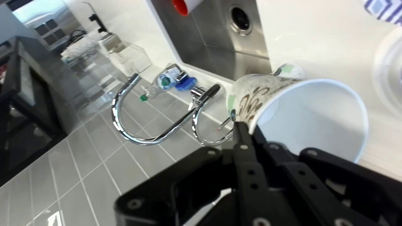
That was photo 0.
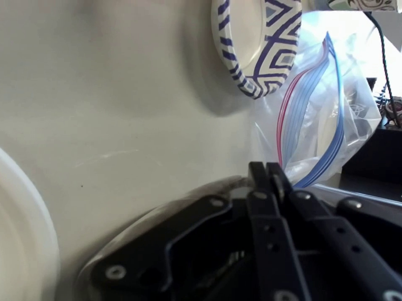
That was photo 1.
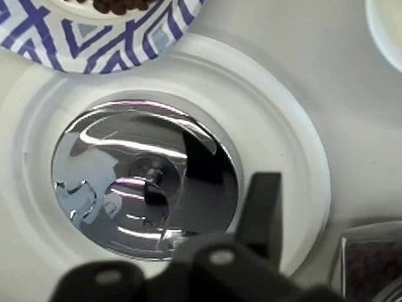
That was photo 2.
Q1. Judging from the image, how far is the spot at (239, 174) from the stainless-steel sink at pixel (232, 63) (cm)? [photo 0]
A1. About 83 cm.

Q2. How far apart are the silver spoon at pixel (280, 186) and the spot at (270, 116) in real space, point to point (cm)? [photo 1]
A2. About 23 cm.

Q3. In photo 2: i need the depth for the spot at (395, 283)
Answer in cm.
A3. About 33 cm.

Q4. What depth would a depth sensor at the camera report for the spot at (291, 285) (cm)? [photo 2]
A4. About 10 cm.

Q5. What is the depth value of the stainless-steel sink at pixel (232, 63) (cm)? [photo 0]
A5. About 89 cm.

